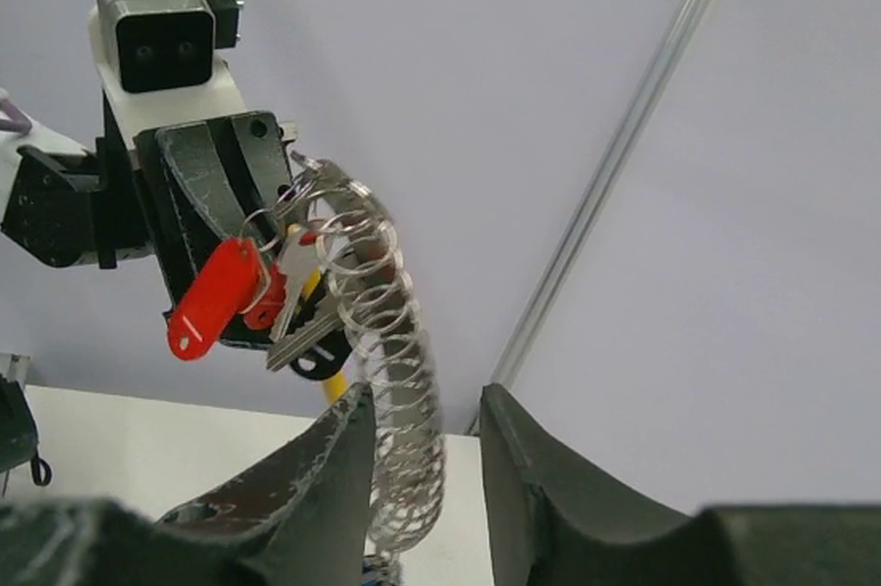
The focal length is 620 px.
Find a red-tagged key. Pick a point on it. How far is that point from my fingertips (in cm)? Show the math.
Where the fingertips would meet: pixel (428, 396), depth ~ 14.9 cm
Red-tagged key: pixel (225, 285), depth ~ 24.9 cm
Ahead = object depth - fingertip depth = 24.9 - 14.9 = 10.0 cm
Right of the fingertips ~ -8.3 cm
Down from the fingertips ~ -3.3 cm
Total distance = sqrt(ahead**2 + right**2 + down**2) = sqrt(10.0**2 + (-8.3)**2 + (-3.3)**2) = 13.4 cm
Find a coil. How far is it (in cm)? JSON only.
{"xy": [370, 285], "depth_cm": 18.0}
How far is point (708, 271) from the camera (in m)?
0.835
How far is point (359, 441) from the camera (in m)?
0.114
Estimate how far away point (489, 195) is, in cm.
95.9
